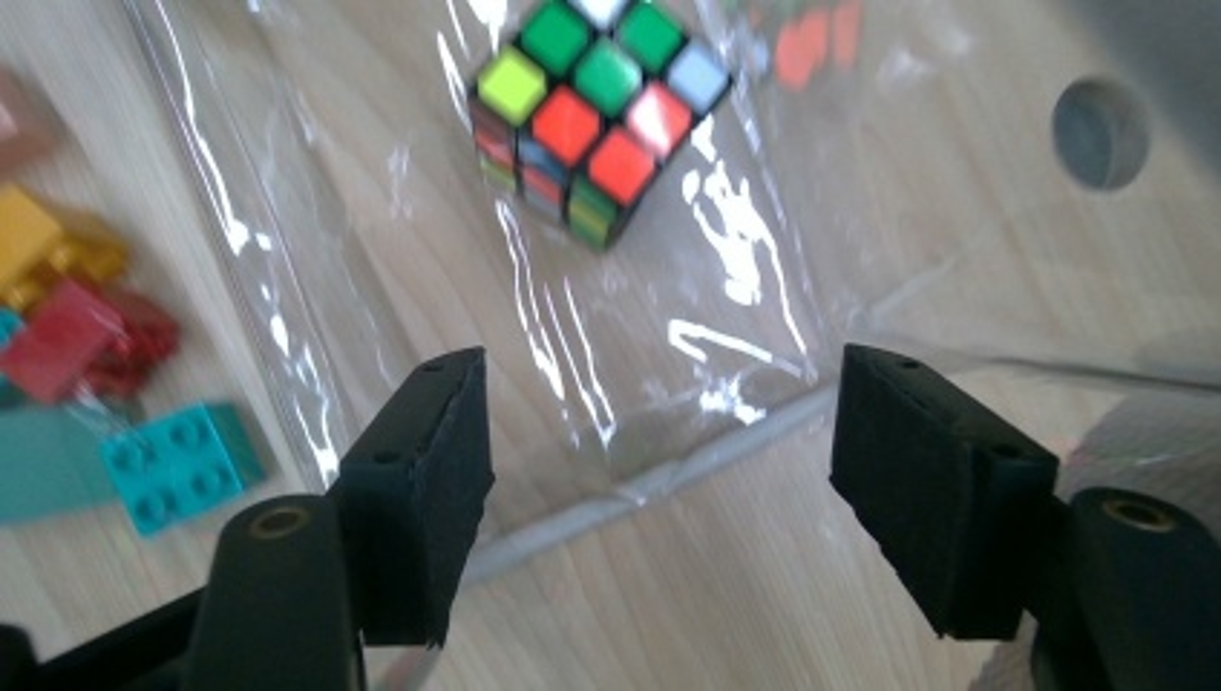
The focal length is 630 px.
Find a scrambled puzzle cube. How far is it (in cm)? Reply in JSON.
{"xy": [594, 93], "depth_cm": 17.4}
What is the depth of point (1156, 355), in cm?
27.3
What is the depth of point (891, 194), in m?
0.25
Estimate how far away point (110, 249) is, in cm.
19.3
